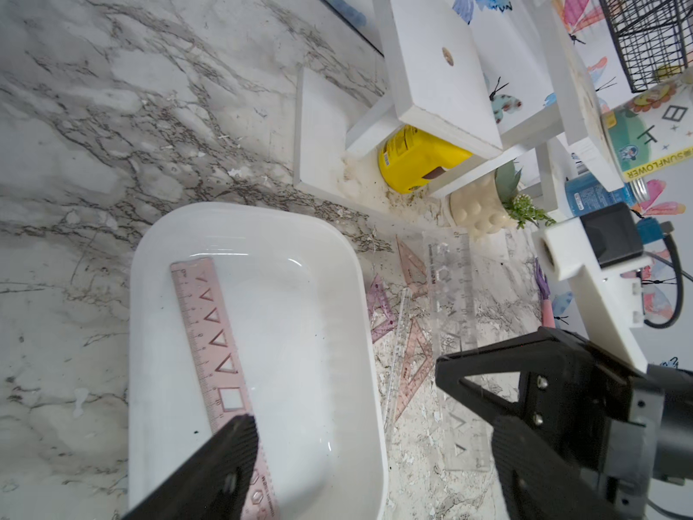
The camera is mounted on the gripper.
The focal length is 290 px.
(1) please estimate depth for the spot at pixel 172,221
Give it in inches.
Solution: 7.7
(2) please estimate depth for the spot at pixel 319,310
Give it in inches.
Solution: 12.0
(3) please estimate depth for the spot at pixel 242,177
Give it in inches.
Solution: 11.7
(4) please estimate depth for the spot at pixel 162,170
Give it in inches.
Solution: 10.2
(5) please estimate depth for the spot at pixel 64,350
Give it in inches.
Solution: 7.8
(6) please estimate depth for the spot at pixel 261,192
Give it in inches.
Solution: 12.0
